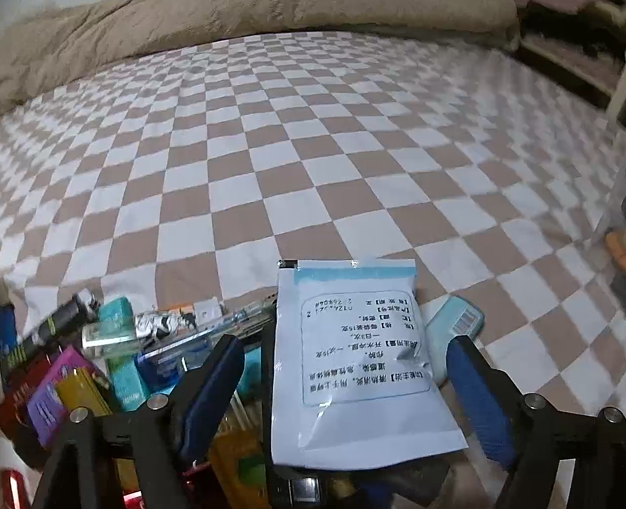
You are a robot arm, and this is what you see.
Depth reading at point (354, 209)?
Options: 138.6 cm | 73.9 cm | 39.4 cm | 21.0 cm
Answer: 21.0 cm
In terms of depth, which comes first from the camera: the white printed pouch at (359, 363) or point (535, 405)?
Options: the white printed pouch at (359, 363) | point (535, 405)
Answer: point (535, 405)
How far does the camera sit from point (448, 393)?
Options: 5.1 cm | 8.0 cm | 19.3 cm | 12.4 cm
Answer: 12.4 cm
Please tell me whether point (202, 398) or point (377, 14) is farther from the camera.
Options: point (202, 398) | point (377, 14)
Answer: point (377, 14)
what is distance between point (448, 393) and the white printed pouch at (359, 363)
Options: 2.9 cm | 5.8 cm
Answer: 5.8 cm
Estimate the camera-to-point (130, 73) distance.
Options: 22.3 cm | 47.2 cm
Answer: 47.2 cm
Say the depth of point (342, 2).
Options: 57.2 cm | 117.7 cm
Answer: 57.2 cm
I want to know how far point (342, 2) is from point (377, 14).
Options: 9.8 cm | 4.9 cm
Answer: 9.8 cm
